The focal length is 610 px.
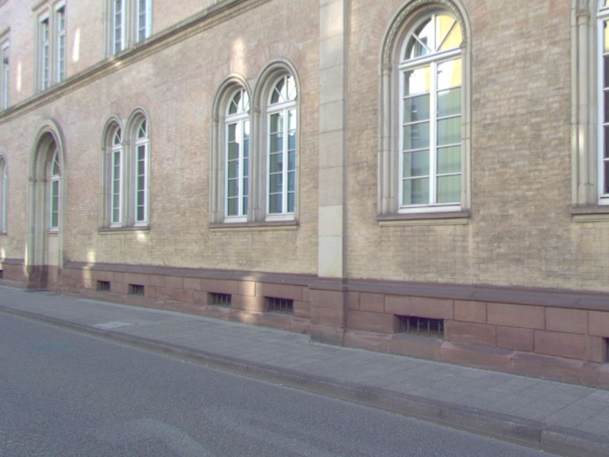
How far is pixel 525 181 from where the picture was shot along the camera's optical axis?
261 inches

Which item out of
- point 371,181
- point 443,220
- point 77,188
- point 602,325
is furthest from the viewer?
point 77,188

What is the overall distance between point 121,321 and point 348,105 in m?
6.37

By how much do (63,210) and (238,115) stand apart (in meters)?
8.50

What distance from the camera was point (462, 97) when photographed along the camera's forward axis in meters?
8.08

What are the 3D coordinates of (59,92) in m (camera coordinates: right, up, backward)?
(-7.03, 3.85, -18.76)

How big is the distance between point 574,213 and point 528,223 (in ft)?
1.85

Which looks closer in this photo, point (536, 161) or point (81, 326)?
point (536, 161)

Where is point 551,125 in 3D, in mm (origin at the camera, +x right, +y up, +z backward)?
(2693, 1093, -6391)

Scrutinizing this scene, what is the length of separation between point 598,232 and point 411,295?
2537 mm

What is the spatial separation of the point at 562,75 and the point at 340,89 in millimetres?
3455

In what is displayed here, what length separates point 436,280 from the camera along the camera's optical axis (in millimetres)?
7565

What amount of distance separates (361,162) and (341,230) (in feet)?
3.29

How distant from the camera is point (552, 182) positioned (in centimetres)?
637

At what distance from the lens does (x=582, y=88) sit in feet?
20.1

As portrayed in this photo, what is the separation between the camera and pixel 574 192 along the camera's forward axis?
617 centimetres

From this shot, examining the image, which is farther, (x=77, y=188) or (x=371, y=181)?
(x=77, y=188)

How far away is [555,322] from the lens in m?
6.24

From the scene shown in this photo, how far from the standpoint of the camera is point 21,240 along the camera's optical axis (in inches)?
841

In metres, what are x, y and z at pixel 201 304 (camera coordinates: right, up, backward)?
(-1.98, -1.45, -12.36)

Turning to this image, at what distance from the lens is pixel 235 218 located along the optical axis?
12.0m

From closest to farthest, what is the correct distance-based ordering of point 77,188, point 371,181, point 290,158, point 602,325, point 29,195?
point 602,325 → point 371,181 → point 290,158 → point 77,188 → point 29,195

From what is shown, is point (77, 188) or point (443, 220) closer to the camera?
point (443, 220)
